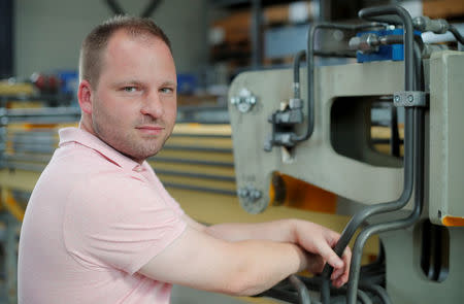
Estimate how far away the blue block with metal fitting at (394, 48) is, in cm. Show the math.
Edges: (355, 36), (420, 33)
Actual size ≈ 12.5 cm
Size in the image = √((420 - 355)² + (36 - 33)²) = 65 px
Focal length ≈ 560 px
Depth = focal length × actual size / size in the image = 560 × 12.5 / 65 = 107.7 cm
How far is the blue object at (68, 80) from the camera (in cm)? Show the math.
Edges: (67, 70), (67, 94)
Actual size ≈ 18.2 cm
Size in the image = 94 - 70 = 24 px
Depth = focal length × actual size / size in the image = 560 × 18.2 / 24 = 424.7 cm
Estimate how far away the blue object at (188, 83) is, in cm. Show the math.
Edges: (187, 73), (187, 94)
Actual size ≈ 27.1 cm
Size in the image = 94 - 73 = 21 px
Depth = focal length × actual size / size in the image = 560 × 27.1 / 21 = 722.7 cm
